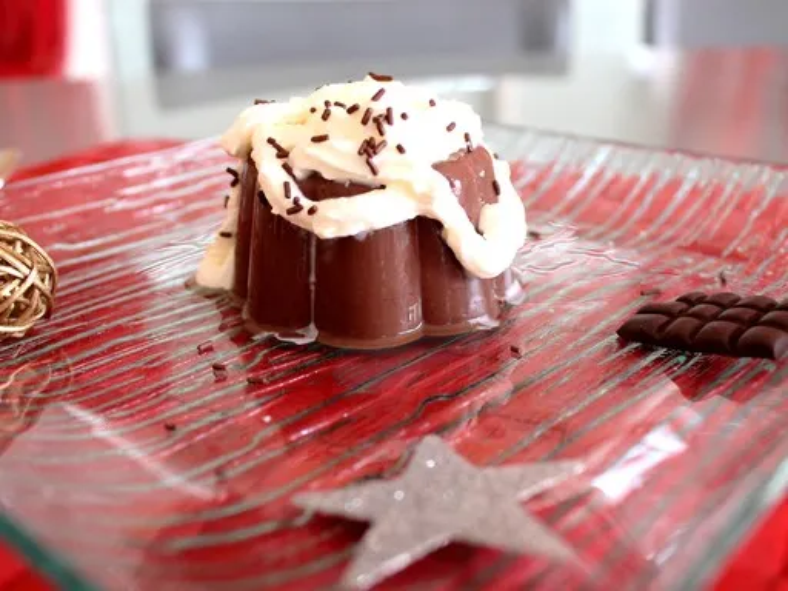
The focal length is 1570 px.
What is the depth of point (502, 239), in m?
0.376
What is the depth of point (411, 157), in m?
0.362
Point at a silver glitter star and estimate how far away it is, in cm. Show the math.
Pixel: (444, 510)
Edge pixels: (296, 504), (579, 470)
Size in the image = √((579 − 296)² + (504 − 470)²) = 285 px
Real size ≈ 5.3 cm
Depth = focal length × real size / size in the image = 1570 × 5.3 / 285 = 29.2 cm
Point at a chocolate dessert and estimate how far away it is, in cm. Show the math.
Pixel: (367, 217)
Edge pixels: (228, 208), (524, 230)
Size in the image = √((524 − 228)² + (230 − 208)²) = 297 px
Real size ≈ 7.0 cm
Depth = focal length × real size / size in the image = 1570 × 7.0 / 297 = 37.0 cm
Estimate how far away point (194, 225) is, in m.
0.456
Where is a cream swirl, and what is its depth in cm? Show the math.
Pixel: (391, 166)
Edge pixels: (237, 120), (524, 216)
Size in the image = √((524 − 237)² + (216 − 120)²) = 303 px
Real size ≈ 7.1 cm
Depth = focal length × real size / size in the image = 1570 × 7.1 / 303 = 36.8 cm
